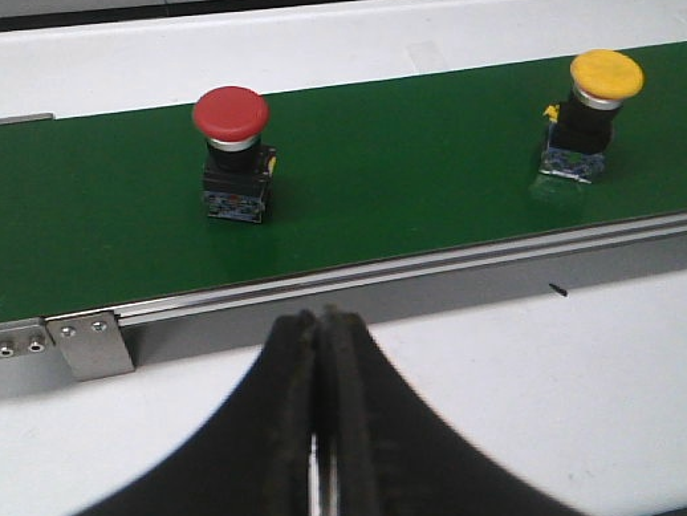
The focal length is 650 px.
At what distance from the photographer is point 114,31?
572 millimetres

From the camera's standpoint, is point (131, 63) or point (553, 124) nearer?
point (553, 124)

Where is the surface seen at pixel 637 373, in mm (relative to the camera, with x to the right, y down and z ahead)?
(178, 69, 413)

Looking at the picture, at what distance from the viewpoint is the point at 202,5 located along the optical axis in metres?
0.60

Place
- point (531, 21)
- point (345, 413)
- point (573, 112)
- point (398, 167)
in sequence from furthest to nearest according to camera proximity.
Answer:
point (531, 21) → point (398, 167) → point (573, 112) → point (345, 413)

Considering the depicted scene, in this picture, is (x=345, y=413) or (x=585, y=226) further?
(x=585, y=226)

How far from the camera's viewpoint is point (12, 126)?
1.331ft

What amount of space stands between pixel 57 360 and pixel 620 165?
0.36 metres

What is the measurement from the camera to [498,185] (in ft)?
1.31

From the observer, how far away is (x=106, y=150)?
0.40 metres

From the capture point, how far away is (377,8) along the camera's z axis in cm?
61.6

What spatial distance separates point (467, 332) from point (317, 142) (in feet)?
0.51

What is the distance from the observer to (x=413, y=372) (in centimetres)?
40.4

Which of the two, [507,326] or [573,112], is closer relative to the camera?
[573,112]

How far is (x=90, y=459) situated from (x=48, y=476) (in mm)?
22

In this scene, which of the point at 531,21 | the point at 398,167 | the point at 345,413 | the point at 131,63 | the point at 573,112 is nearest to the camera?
the point at 345,413

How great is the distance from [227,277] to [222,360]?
0.07 meters

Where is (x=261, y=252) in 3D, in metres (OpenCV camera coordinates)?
(-0.045, -0.003, 0.361)

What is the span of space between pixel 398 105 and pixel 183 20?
26.6 centimetres

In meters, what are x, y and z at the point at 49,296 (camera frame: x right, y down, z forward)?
(-0.153, 0.020, 0.337)

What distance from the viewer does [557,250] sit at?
39.5 cm

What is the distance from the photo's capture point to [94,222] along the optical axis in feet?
1.20

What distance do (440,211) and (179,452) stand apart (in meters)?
0.32
